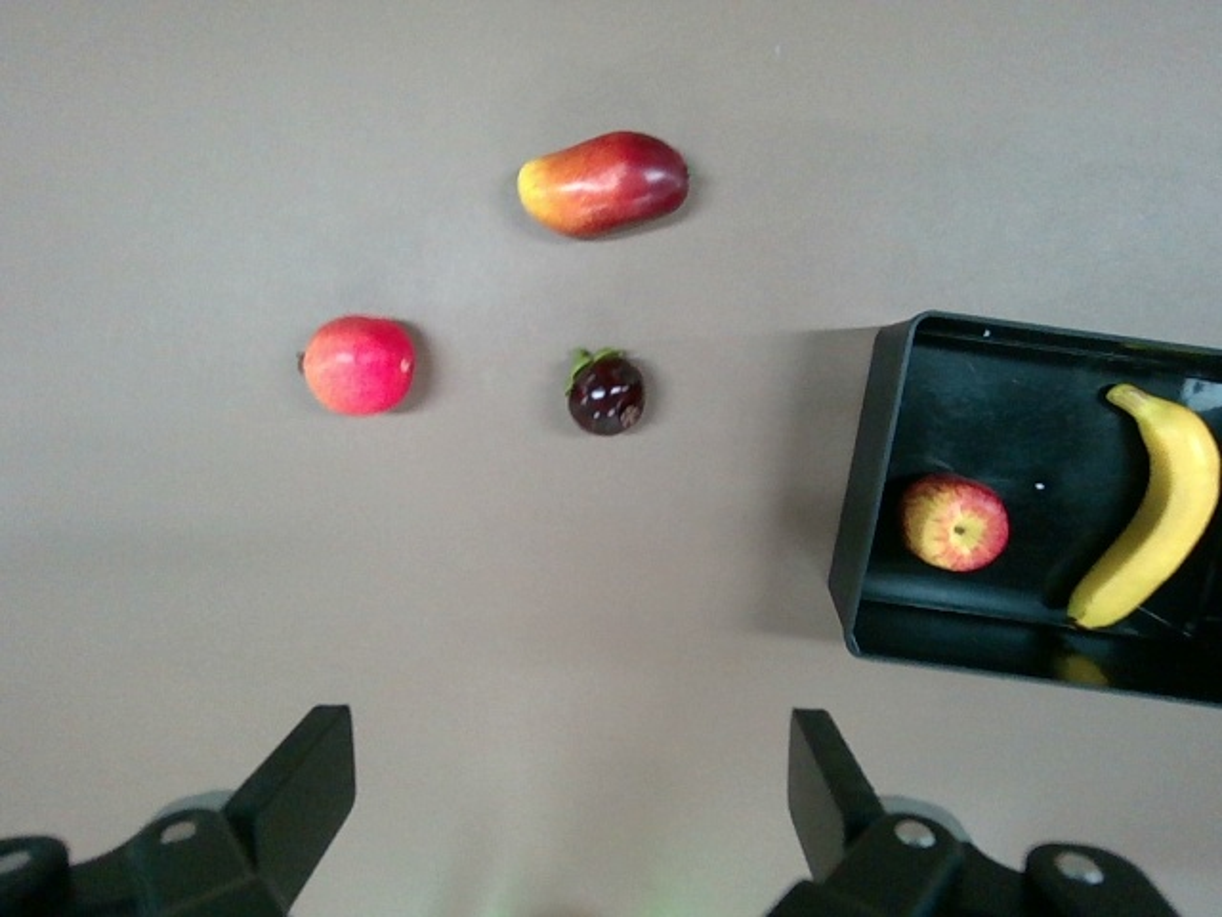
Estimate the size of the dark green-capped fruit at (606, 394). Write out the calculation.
Actual size ≈ 6.4 cm
Edge pixels: (606, 348), (606, 434)
Size in the image = 434 − 348 = 86 px
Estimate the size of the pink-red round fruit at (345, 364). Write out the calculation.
Actual size ≈ 8.1 cm
Edge pixels: (300, 364), (415, 364)
Size in the image = 415 − 300 = 115 px
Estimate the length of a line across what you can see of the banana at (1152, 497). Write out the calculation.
Actual size ≈ 16.2 cm
Edge pixels: (1132, 613), (1170, 402)
Size in the image = √((1170 − 1132)² + (613 − 402)²) = 214 px
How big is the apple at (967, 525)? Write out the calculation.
Actual size ≈ 7.8 cm
Edge pixels: (899, 509), (1009, 536)
Size in the image = √((1009 − 899)² + (536 − 509)²) = 113 px
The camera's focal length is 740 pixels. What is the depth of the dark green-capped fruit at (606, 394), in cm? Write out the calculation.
Distance from the camera = focal length × actual size / size in the image = 740 × 6.4 / 86 = 55.1 cm
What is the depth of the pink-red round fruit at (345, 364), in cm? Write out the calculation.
Distance from the camera = focal length × actual size / size in the image = 740 × 8.1 / 115 = 52.1 cm
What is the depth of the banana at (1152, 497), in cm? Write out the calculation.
Distance from the camera = focal length × actual size / size in the image = 740 × 16.2 / 214 = 56.0 cm
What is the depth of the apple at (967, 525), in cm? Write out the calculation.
Distance from the camera = focal length × actual size / size in the image = 740 × 7.8 / 113 = 51.1 cm
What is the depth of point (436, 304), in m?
0.586
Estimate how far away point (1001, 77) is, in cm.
53.2
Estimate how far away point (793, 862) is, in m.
0.671
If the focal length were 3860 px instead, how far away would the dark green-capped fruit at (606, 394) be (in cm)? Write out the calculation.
Distance from the camera = focal length × actual size / size in the image = 3860 × 6.4 / 86 = 287.3 cm
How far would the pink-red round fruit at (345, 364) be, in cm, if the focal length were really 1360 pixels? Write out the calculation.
Distance from the camera = focal length × actual size / size in the image = 1360 × 8.1 / 115 = 95.8 cm
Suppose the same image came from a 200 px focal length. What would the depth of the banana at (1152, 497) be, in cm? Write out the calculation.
Distance from the camera = focal length × actual size / size in the image = 200 × 16.2 / 214 = 15.1 cm
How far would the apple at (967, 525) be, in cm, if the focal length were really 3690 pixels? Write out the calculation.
Distance from the camera = focal length × actual size / size in the image = 3690 × 7.8 / 113 = 254.7 cm
